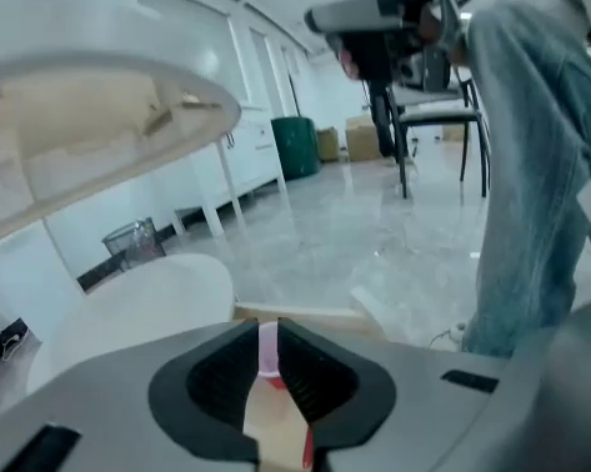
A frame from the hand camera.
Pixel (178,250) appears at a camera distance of 977 mm.
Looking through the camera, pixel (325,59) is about 3765 mm away.
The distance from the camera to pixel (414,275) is 498 mm.
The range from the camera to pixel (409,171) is 1487 mm.
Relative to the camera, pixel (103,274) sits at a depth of 776 mm.
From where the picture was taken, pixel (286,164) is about 2026 mm away.
